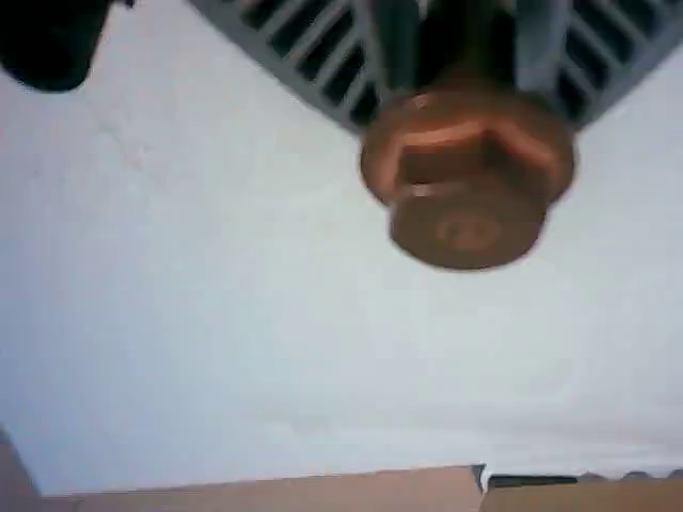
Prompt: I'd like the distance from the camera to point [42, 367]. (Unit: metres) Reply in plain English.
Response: From the viewpoint of this photo, point [42, 367] is 0.245 m away.

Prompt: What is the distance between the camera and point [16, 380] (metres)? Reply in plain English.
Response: In camera coordinates, point [16, 380] has a depth of 0.239 m.

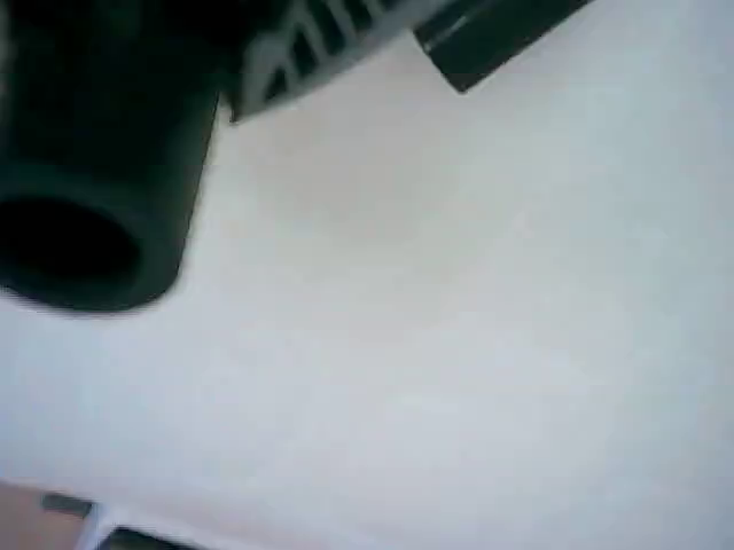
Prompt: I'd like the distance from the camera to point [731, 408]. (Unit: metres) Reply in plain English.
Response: From the viewpoint of this photo, point [731, 408] is 0.226 m away.

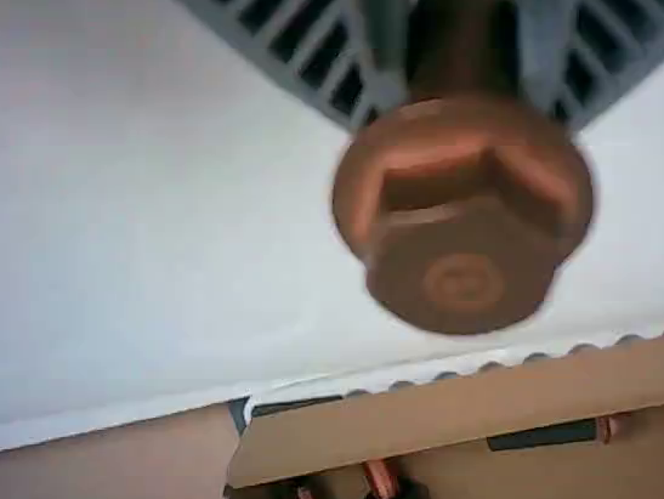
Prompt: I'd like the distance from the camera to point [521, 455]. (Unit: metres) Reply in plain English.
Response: From the viewpoint of this photo, point [521, 455] is 0.320 m away.

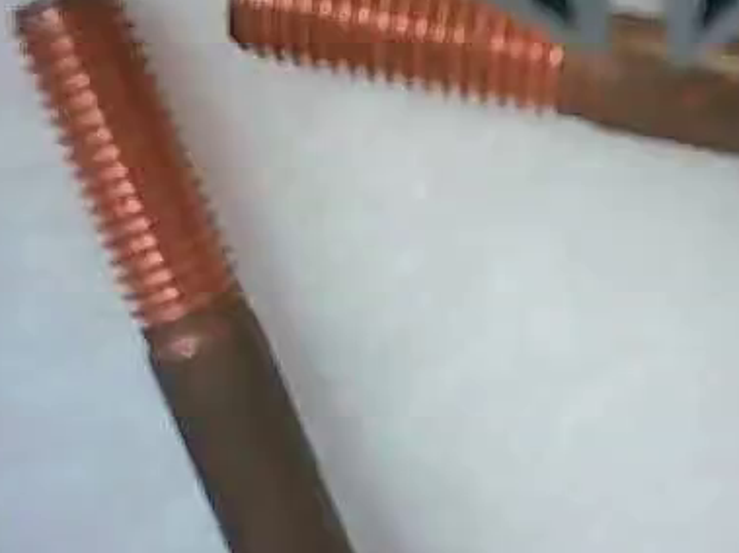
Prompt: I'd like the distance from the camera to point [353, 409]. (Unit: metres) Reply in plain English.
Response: From the viewpoint of this photo, point [353, 409] is 0.196 m away.

